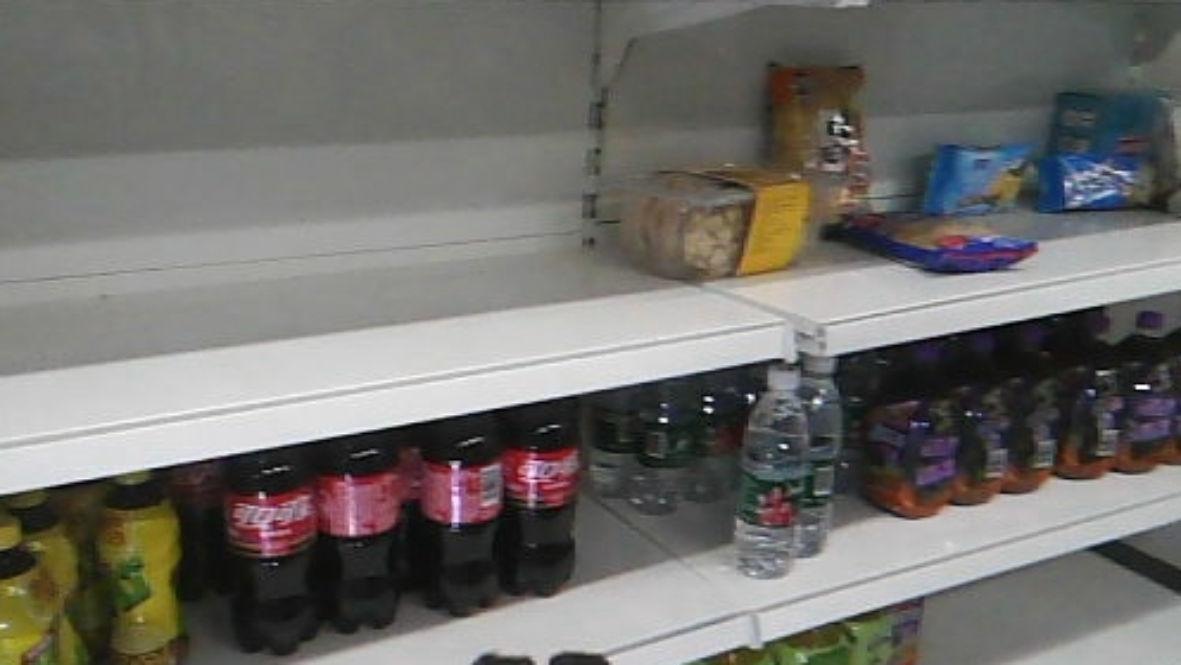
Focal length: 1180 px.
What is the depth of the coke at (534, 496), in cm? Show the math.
Physical span ~ 7.0 cm
Edge pixels: (505, 496), (576, 498)
Span in the image = sqrt((576 - 505)**2 + (498 - 496)**2) = 71 px
Distance = focal length * physical span / span in the image = 1180 * 7.0 / 71 = 116.3 cm
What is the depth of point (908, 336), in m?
1.082
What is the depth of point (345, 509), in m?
1.027
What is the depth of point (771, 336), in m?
1.026
